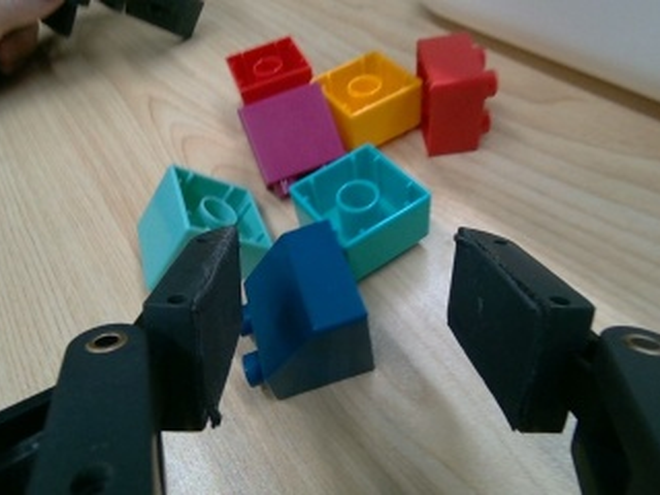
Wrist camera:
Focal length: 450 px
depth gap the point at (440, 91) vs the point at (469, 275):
0.058 metres
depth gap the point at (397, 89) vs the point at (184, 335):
0.107 metres
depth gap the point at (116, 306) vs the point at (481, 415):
0.037 metres
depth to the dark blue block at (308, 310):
0.104 metres
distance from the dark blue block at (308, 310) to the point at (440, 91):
0.092 metres
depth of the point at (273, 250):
0.116 metres
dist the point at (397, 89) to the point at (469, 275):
0.107 metres
